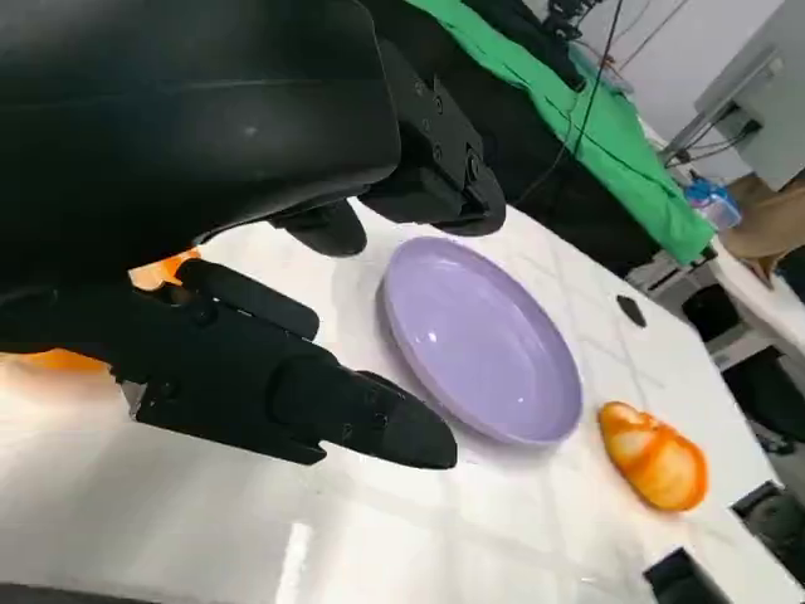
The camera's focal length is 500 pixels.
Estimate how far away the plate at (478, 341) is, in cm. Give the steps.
True size ~ 19.3 cm
Opposite edges: (398, 246), (560, 440)
Size in pixels = sqrt((560 - 398)**2 + (440 - 246)**2) = 253 px
Depth = focal length * true size / size in pixels = 500 * 19.3 / 253 = 38.1 cm
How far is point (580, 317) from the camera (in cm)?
57.8
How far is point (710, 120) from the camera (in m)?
1.34
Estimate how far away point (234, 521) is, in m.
0.21
